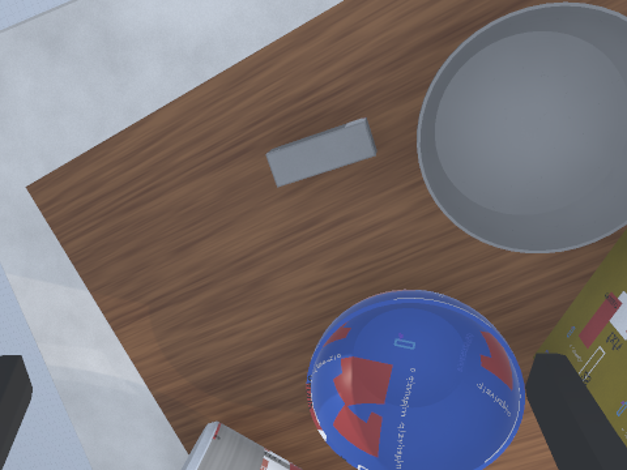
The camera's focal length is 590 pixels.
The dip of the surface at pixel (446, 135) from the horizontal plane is 0°.
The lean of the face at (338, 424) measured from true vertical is 17°.
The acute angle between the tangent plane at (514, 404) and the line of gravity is 8°.
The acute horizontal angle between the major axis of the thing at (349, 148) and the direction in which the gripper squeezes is 19°.
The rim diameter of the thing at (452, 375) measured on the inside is 100 millimeters.
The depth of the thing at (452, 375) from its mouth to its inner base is 38 millimeters.
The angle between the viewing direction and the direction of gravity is 18°.
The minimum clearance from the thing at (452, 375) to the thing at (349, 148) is 65 millimeters.
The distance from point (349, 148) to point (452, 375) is 140 millimeters.
